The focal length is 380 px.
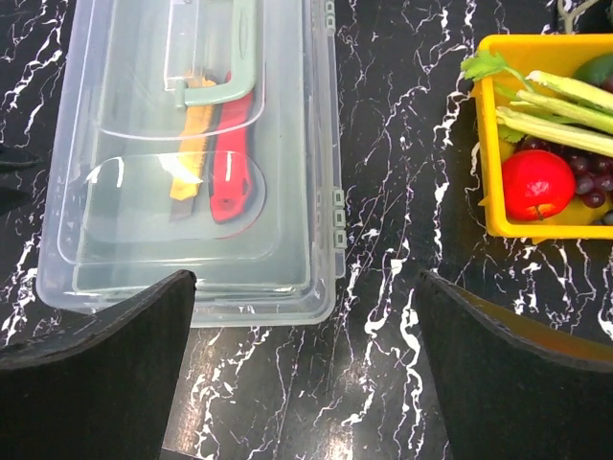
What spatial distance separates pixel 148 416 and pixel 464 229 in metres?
0.42

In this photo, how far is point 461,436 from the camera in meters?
0.10

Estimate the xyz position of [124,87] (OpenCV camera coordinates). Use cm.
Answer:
(-14.8, -11.6, 29.5)

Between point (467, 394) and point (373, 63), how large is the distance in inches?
19.72

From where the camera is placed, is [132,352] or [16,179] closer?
[132,352]

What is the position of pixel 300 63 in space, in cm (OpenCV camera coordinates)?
(-0.8, -13.3, 29.1)

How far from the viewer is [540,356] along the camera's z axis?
0.07 meters

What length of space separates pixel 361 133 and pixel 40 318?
1.514 ft

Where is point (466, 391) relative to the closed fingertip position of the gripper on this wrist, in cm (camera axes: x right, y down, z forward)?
(4.4, 2.3, -4.9)

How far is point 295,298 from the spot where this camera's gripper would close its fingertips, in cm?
10.8

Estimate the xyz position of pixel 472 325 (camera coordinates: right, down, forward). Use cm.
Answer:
(4.2, 2.4, 9.7)

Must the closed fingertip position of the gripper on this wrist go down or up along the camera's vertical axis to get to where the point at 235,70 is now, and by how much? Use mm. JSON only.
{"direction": "up", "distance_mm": 140}

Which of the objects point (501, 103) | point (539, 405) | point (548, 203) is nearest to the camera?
point (539, 405)

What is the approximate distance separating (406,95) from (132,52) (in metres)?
0.34

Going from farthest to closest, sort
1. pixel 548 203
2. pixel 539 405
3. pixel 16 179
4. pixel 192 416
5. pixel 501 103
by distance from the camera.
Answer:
1. pixel 16 179
2. pixel 501 103
3. pixel 192 416
4. pixel 548 203
5. pixel 539 405

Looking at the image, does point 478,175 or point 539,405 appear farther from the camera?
point 478,175

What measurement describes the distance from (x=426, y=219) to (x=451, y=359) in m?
0.36

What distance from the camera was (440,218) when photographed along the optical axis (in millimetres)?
455

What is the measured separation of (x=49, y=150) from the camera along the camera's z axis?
510 millimetres

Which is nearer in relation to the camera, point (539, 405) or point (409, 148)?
point (539, 405)

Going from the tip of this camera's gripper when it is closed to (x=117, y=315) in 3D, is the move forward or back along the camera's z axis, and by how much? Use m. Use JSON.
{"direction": "back", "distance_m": 0.051}

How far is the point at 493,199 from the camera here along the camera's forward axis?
39.6 cm

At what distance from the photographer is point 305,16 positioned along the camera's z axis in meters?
0.31

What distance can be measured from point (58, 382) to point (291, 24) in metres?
0.31

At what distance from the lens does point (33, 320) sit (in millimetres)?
453

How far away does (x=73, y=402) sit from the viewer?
71mm

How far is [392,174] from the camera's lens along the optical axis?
1.551 ft
